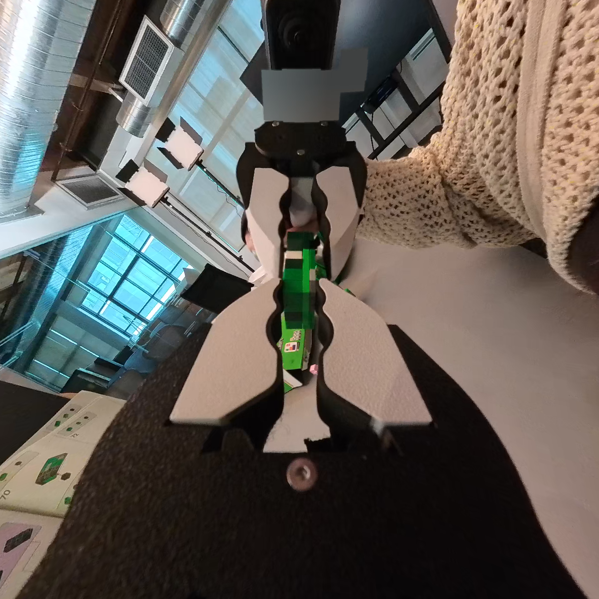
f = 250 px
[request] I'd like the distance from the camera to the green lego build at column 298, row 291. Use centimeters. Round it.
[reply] 12 cm
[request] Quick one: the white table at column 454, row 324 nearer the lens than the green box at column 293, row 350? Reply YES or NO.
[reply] YES
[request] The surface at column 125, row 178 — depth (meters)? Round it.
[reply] 1.85 m
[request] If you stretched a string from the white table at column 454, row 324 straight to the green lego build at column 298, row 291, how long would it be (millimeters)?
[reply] 344 mm
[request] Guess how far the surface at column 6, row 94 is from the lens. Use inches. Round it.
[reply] 72 in
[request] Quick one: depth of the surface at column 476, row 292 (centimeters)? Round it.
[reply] 38 cm
